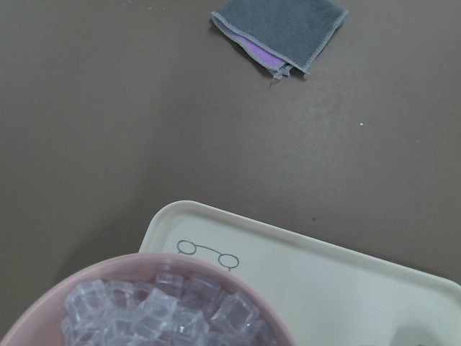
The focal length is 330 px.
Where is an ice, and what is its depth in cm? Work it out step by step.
Position in the image: (235, 313)
Endpoints: (223, 332), (248, 297)
Span in the image = √((248 − 223)² + (332 − 297)²) = 43 px
True span ≈ 3.0 cm
Depth = focal length × true span / span in the image = 330 × 3.0 / 43 = 23.0 cm
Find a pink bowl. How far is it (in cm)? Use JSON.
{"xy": [37, 327], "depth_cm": 21.4}
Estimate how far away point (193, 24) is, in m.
0.41
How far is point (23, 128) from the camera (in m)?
0.36
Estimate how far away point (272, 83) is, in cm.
38.4
